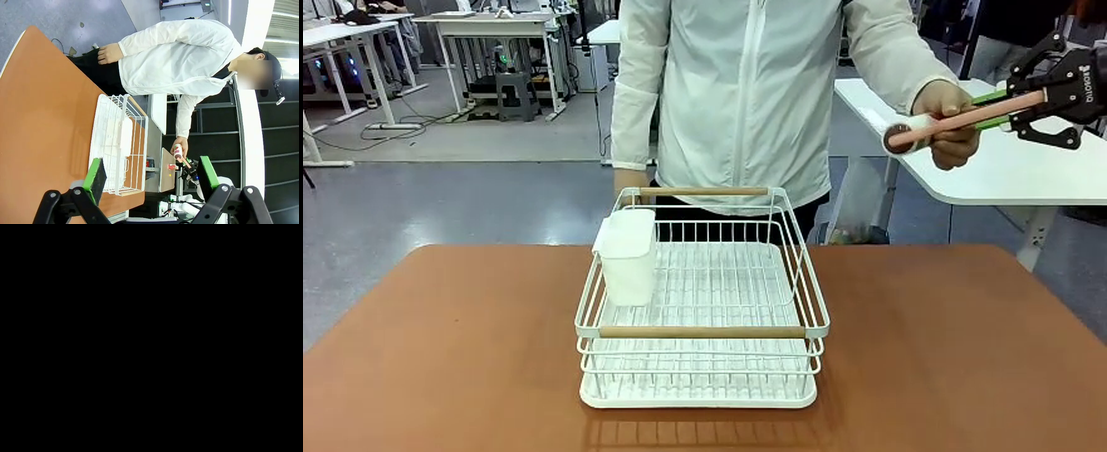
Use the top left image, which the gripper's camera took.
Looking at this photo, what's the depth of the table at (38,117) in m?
It's about 0.4 m away.
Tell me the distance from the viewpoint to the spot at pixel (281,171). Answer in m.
Roughly 3.0 m from the viewpoint.
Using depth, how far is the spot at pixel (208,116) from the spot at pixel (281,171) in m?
Approximately 2.4 m.
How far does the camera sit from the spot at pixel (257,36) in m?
2.3 m or so.
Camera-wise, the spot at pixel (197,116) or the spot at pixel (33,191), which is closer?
That would be the spot at pixel (33,191).
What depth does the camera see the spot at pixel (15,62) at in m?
It's roughly 0.3 m from the lens.
